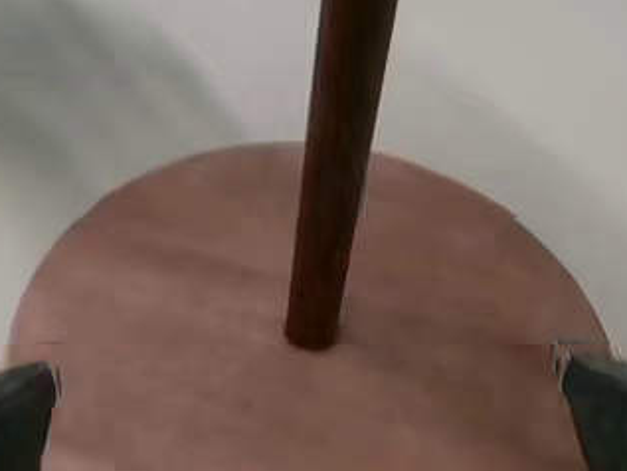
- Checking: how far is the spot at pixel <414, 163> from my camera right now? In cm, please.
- roughly 24.0cm
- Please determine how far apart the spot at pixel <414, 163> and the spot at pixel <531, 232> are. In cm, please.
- roughly 4.0cm
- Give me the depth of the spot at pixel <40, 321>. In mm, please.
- roughly 169mm
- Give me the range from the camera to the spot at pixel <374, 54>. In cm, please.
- roughly 12.4cm
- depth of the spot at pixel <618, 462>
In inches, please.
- roughly 3.5in
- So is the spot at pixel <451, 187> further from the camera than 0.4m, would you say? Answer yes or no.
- no
